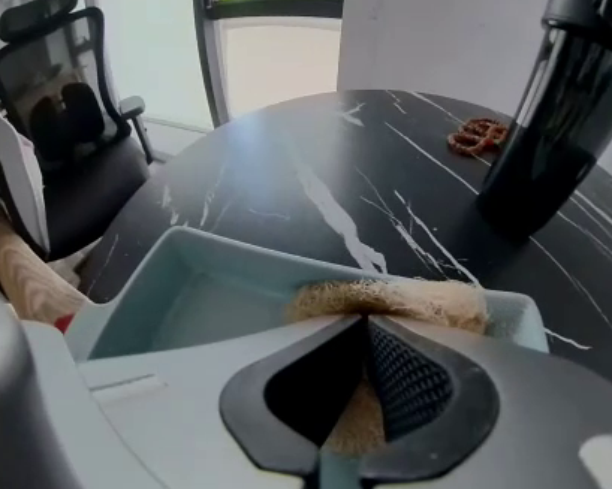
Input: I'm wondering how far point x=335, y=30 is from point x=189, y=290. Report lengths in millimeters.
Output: 1109
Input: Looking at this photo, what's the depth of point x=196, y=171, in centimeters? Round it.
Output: 22
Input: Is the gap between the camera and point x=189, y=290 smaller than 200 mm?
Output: yes
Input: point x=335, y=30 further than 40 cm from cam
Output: yes
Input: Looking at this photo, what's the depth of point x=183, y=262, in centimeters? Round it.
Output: 14
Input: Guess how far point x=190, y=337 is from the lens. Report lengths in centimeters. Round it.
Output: 12
